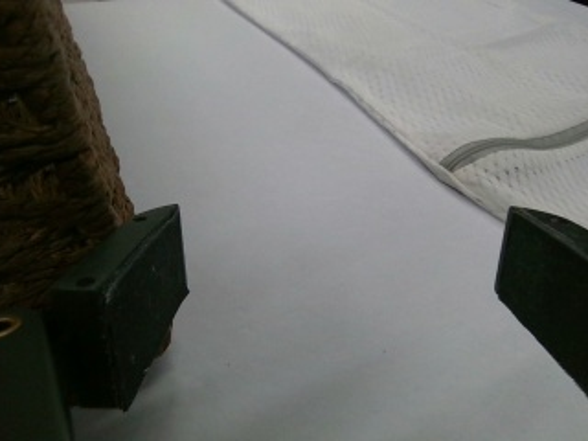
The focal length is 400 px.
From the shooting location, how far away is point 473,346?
0.456ft

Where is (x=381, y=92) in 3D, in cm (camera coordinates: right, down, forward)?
(5.9, -8.6, 26.8)

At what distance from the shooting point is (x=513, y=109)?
26.0 centimetres

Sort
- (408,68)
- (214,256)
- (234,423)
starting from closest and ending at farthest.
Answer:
1. (234,423)
2. (214,256)
3. (408,68)

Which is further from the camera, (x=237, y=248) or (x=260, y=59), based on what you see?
(x=260, y=59)

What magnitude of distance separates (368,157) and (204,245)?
0.333 ft

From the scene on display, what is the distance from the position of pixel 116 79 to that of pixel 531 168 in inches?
10.27

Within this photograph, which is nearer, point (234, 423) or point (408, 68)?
point (234, 423)

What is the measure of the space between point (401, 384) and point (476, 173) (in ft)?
0.414

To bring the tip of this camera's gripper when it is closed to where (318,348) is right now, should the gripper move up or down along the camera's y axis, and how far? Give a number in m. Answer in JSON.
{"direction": "down", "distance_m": 0.042}

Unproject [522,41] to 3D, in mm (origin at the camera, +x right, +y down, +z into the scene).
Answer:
(205, -161, 352)

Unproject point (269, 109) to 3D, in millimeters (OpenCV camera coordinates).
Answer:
(-15, -69, 247)

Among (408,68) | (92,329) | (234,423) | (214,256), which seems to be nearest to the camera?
(92,329)

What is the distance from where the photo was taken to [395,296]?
15.3 cm

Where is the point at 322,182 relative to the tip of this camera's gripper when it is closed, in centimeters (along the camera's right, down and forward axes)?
(0.2, -2.1, 8.8)

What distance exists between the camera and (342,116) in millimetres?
244

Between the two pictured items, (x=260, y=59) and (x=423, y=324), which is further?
(x=260, y=59)

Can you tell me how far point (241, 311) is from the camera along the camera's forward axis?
5.76 inches

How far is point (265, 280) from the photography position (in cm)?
15.6

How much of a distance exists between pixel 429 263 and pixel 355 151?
0.265 feet

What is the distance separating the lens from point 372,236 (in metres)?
0.175

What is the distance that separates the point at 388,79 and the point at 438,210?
0.136 metres

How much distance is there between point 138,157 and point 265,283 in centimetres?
10.3

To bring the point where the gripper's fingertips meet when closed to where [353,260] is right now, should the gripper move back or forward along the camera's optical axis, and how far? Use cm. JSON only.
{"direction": "forward", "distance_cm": 5.4}

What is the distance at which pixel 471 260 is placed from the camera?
167mm

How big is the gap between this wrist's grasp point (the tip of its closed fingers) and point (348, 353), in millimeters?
50

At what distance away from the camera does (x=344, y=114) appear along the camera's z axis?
0.245 metres
